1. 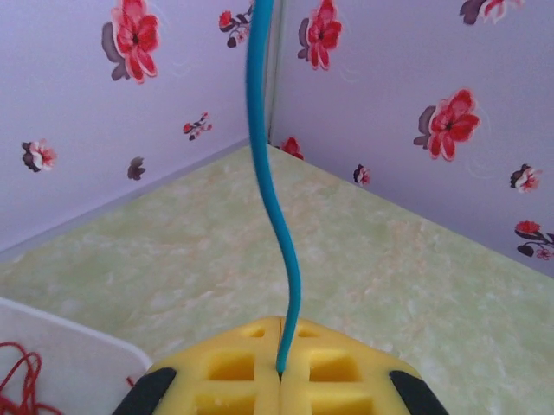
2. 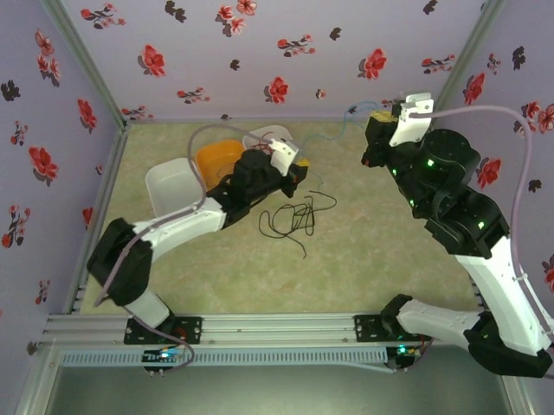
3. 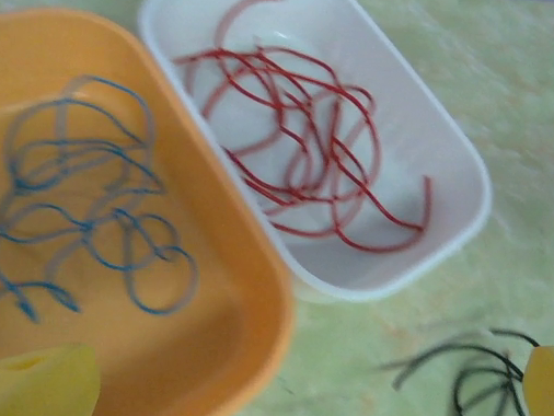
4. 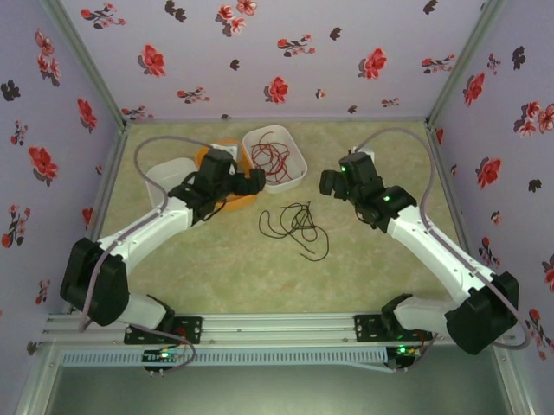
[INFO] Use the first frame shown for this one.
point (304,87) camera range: 67.9 cm
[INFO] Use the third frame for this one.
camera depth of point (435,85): 40.0 cm
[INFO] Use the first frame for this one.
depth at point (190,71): 56.2 cm
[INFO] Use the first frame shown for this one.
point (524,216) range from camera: 53.7 cm
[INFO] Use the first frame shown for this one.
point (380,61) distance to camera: 56.8 cm
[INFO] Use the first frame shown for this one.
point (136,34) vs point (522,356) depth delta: 8.3 cm
